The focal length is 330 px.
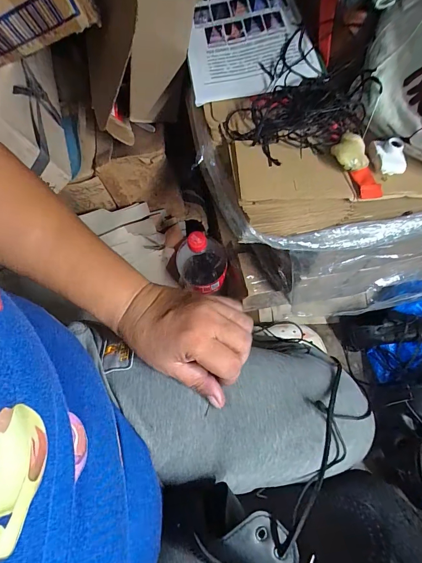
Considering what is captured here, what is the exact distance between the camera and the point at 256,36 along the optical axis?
0.423 m

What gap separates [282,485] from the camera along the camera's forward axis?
0.303 meters

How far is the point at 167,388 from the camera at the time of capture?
0.953 ft

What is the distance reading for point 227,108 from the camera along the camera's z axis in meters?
0.399

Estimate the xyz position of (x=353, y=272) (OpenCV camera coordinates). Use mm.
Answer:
(219, -14, 509)

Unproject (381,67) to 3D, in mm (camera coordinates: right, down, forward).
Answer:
(182, -227, 351)

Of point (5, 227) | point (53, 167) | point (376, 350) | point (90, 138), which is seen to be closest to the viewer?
point (5, 227)

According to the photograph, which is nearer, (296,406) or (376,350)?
(296,406)

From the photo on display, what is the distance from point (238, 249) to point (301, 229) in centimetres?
24.3

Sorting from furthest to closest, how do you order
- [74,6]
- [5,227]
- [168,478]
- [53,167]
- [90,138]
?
[90,138], [53,167], [74,6], [168,478], [5,227]

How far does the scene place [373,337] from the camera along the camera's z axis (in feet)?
2.297

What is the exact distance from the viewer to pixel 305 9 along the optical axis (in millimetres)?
421

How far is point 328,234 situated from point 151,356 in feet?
0.833

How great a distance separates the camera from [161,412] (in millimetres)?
286

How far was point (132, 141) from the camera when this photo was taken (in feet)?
1.638

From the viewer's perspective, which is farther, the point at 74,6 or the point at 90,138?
the point at 90,138

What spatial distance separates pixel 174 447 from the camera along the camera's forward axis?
0.283m

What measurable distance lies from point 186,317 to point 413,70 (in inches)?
13.27

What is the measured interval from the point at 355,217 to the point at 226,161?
0.166 meters

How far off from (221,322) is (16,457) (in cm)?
17.0

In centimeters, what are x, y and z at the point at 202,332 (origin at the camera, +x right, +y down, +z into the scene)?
(-0.7, 4.0, 26.2)

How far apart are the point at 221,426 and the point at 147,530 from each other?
3.61 inches
